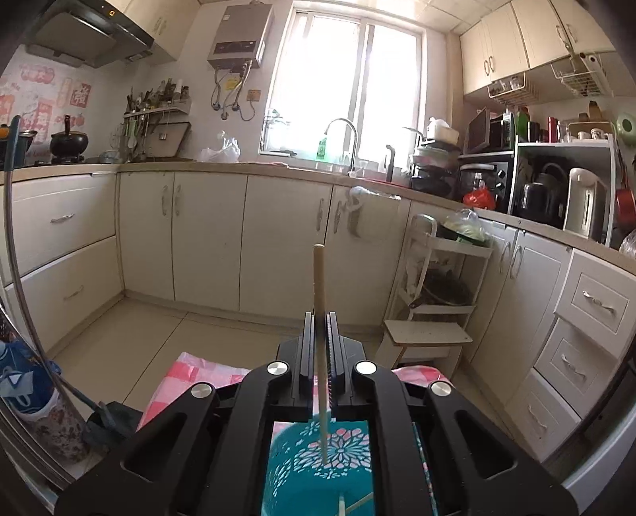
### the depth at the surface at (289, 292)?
Close to 1.17 m.

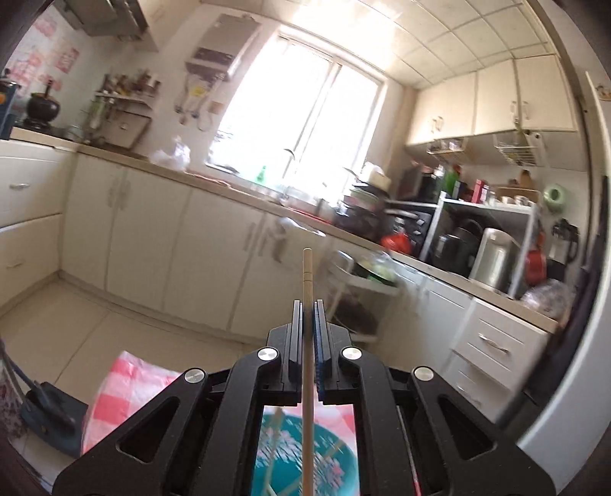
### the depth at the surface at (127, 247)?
Close to 0.93 m.

